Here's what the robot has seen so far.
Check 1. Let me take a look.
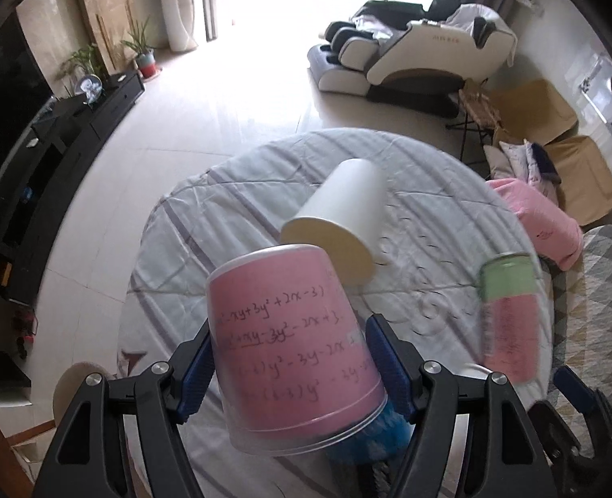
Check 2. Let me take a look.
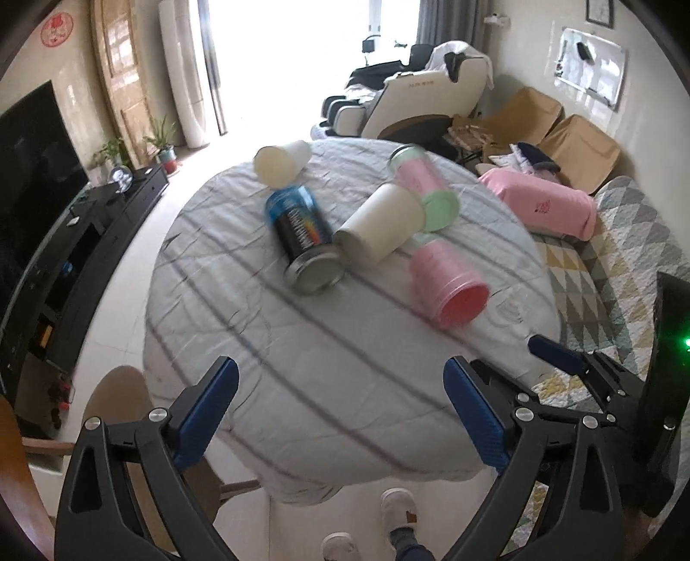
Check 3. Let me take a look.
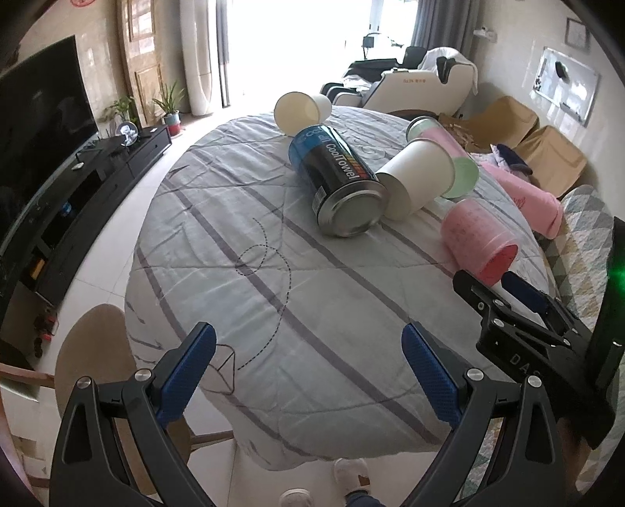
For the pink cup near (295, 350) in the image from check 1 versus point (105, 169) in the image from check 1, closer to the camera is the pink cup near (295, 350) in the image from check 1.
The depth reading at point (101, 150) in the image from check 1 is 102cm.
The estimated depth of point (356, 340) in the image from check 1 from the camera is 9cm.
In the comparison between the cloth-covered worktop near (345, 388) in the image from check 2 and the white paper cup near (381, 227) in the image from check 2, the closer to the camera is the cloth-covered worktop.
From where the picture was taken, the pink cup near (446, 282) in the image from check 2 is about 22cm away.
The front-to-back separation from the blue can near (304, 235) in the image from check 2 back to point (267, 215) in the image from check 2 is 5cm.
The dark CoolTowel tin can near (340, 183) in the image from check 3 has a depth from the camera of 17cm.
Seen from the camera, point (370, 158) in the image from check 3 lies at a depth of 30cm.
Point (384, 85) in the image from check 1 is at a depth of 126cm.
